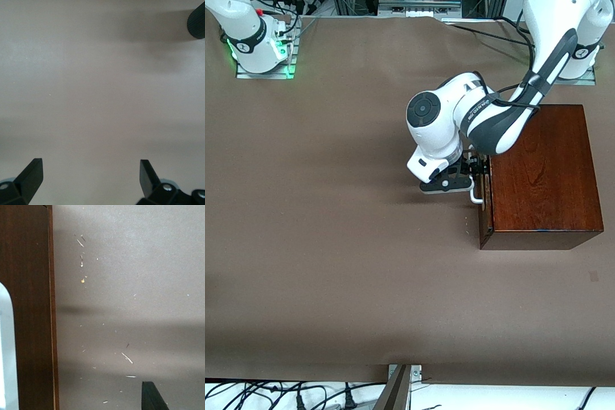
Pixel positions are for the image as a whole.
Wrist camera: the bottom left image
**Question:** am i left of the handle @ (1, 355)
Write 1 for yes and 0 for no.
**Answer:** 0

